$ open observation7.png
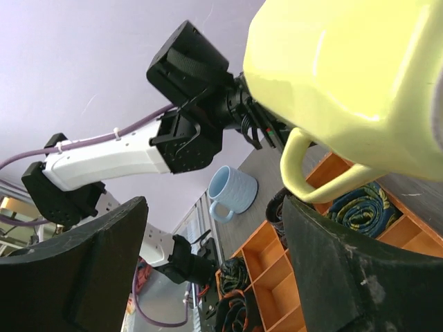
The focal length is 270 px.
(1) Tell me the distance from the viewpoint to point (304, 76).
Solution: About 9.9cm.
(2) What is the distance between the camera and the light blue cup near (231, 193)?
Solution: About 64.1cm.
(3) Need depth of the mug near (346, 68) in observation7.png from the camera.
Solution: About 8.2cm.
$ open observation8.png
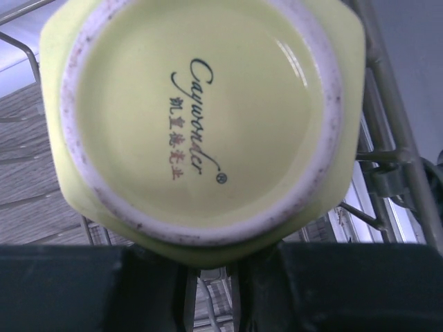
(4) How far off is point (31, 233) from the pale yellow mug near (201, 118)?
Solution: About 19.9cm.
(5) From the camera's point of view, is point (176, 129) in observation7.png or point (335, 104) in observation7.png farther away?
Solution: Point (176, 129) in observation7.png.
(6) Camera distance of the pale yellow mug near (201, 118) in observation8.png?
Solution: About 6.3cm.
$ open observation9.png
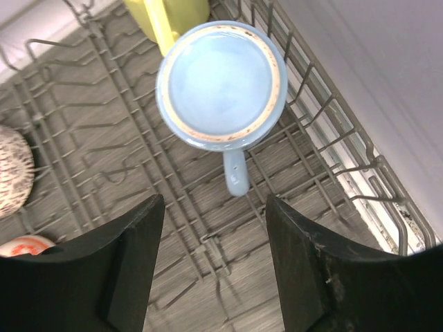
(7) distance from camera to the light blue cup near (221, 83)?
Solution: About 20.3cm.
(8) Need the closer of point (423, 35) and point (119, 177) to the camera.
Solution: Point (423, 35).
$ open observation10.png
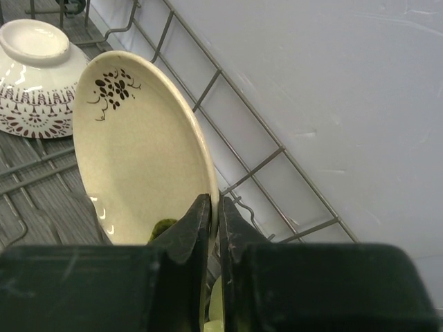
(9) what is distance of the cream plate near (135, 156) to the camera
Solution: About 19.6cm.
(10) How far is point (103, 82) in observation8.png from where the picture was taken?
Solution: About 6.3cm.
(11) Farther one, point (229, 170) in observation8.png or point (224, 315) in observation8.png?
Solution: Point (224, 315) in observation8.png.
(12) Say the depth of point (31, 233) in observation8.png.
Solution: About 19.8cm.
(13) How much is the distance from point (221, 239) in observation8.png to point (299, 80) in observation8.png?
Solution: About 4.1cm.
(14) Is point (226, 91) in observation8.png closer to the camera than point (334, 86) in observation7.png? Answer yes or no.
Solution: Yes.
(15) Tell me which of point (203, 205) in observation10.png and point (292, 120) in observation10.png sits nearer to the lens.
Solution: Point (203, 205) in observation10.png.
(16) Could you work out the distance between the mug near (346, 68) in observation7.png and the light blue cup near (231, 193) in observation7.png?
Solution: About 56.6cm.
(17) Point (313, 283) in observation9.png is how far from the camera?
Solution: About 7.8cm.
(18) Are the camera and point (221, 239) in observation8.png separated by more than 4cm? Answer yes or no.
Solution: Yes.
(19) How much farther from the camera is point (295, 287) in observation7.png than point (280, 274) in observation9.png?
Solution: 32.3cm.
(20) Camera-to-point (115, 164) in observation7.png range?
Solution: About 36.3cm.
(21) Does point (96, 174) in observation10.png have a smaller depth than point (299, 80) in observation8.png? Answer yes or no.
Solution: No.
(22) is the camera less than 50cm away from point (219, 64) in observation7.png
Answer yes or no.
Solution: Yes.
